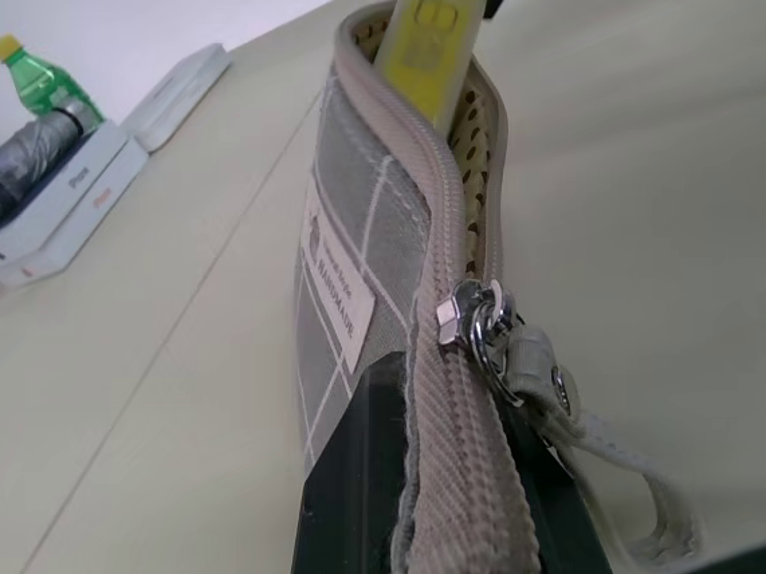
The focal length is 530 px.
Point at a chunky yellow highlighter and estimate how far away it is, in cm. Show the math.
Pixel: (427, 47)
Edge pixels: (381, 43), (466, 68)
Apparent size = √((466 - 381)² + (68 - 43)²) = 89 px
Actual size ≈ 2.4 cm
Depth = focal length × actual size / apparent size = 530 × 2.4 / 89 = 14.3 cm
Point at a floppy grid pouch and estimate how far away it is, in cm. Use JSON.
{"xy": [397, 274], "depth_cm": 10.7}
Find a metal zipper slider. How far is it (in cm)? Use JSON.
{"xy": [478, 315], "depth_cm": 7.0}
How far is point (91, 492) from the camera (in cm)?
24.3
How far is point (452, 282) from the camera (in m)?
0.077
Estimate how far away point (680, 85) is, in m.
0.206
